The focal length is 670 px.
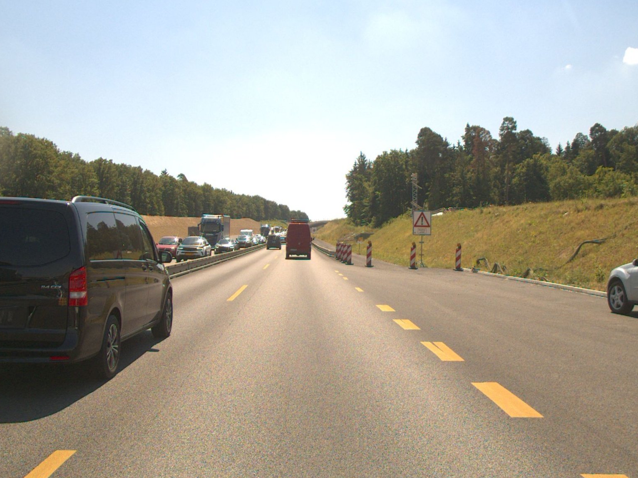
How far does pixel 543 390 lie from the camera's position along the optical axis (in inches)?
278

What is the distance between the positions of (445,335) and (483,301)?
6.99 m

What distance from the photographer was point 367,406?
6.27m

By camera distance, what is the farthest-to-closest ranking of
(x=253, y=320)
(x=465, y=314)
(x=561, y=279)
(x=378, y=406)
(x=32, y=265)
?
(x=561, y=279)
(x=465, y=314)
(x=253, y=320)
(x=378, y=406)
(x=32, y=265)

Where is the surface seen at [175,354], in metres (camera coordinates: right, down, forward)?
(-1.92, 1.47, 8.98)

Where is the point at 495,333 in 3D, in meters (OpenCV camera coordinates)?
(3.01, 1.54, 11.52)

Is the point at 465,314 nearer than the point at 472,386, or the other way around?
the point at 472,386

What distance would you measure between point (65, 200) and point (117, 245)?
77 centimetres

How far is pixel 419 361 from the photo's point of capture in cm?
866

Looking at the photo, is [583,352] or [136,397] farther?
[583,352]

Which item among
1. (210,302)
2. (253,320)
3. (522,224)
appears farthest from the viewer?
(522,224)

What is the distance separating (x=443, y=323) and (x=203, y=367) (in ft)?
19.9

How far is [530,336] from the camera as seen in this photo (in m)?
11.0

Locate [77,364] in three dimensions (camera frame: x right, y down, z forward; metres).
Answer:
(-2.18, 1.08, 6.05)

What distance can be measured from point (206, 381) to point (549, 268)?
24.4 meters

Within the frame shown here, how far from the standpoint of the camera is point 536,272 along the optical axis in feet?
90.2

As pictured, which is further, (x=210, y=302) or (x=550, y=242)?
(x=550, y=242)

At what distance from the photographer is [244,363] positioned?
27.4 ft

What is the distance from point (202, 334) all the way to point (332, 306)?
5412 mm

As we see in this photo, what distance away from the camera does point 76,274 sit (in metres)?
6.14

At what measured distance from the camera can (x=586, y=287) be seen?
22897mm

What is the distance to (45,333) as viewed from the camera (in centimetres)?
552

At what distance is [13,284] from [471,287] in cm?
1934
